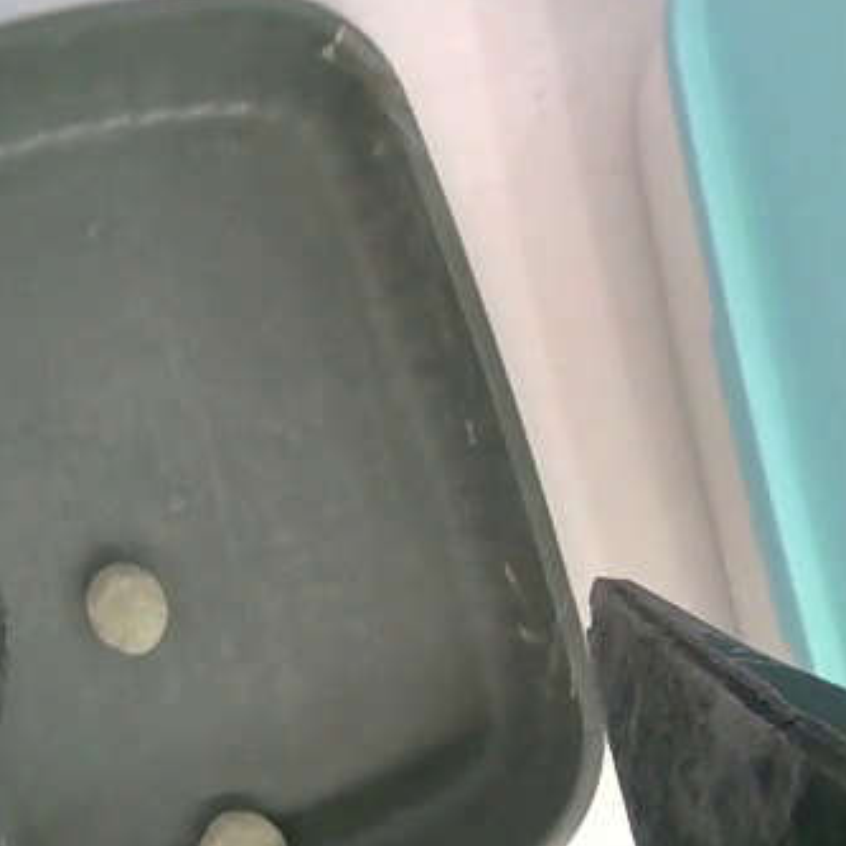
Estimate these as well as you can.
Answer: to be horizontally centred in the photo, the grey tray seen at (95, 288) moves right.
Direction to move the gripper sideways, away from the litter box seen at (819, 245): left.
